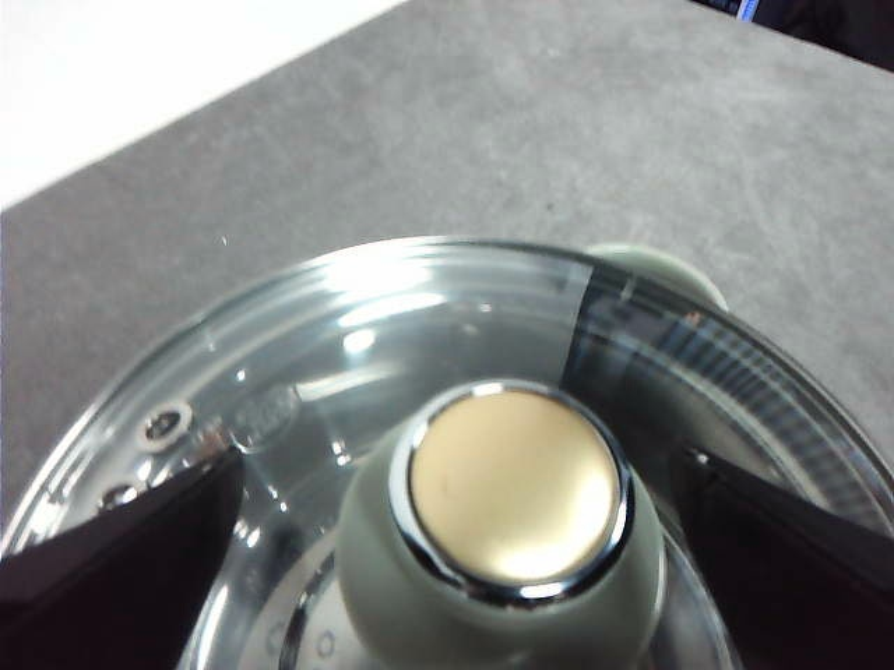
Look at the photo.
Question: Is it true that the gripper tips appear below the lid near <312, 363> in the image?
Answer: yes

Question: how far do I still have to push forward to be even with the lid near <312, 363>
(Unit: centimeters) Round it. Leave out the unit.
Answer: 8

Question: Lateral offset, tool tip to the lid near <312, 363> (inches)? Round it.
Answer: left: 2

